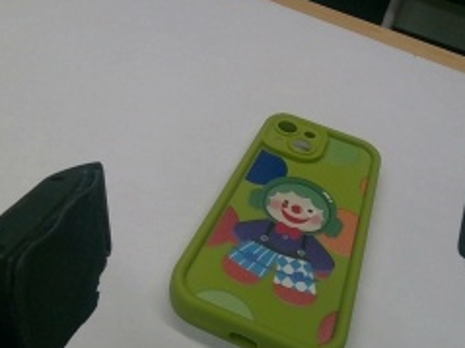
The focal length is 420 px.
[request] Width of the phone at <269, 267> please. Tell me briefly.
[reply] Somewhere near 0.074 meters.
